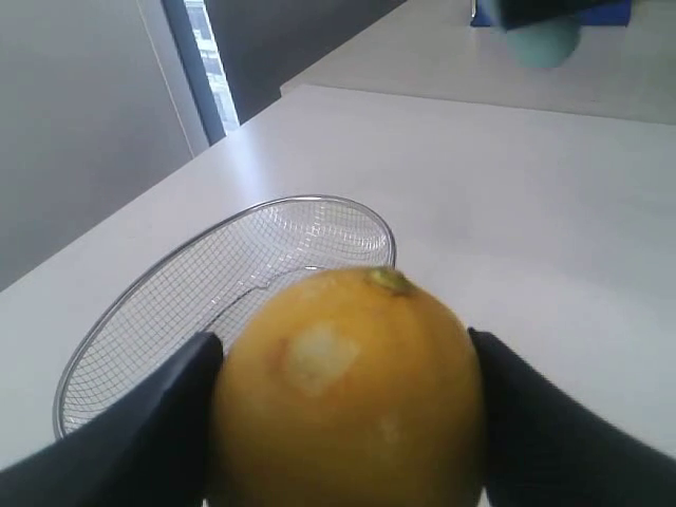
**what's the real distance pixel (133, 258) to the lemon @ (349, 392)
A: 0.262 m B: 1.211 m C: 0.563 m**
C

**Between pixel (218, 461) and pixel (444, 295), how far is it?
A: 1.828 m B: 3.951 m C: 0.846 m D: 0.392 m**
D

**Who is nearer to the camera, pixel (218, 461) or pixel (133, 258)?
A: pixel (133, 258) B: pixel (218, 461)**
B

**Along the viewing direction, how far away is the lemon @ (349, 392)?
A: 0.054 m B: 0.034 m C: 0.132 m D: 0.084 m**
D

